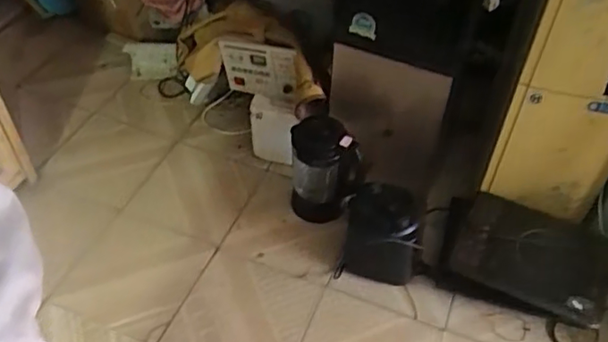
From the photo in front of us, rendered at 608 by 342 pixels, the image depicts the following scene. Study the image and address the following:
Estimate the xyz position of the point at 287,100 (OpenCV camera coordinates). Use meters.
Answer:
(-0.038, -0.165, 1.369)

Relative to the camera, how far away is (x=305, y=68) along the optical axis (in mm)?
1287

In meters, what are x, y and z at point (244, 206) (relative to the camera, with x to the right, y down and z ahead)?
(-0.149, 0.090, 1.475)

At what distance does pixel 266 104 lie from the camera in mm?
1396

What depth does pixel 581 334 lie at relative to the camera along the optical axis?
1278mm

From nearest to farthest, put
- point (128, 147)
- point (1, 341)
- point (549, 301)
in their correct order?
point (1, 341)
point (549, 301)
point (128, 147)

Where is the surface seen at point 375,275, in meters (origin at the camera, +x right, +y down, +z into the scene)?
(0.166, 0.240, 1.342)

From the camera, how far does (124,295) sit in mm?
1324

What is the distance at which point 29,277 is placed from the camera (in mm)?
330

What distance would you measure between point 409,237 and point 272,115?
43.2 centimetres

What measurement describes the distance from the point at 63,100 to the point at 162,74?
28.9 cm

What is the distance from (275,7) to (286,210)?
494 millimetres

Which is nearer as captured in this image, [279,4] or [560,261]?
[560,261]

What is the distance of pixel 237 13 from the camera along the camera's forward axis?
125.3cm

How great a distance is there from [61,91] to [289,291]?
912mm

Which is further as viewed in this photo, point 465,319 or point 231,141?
point 231,141

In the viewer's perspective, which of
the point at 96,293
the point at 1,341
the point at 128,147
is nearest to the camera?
the point at 1,341

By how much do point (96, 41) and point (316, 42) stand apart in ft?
2.457

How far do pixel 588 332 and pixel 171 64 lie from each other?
1253mm

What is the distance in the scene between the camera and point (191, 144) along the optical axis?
1572mm

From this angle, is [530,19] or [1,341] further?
[530,19]

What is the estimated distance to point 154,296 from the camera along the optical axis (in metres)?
1.318

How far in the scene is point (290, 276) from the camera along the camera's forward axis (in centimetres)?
136.0
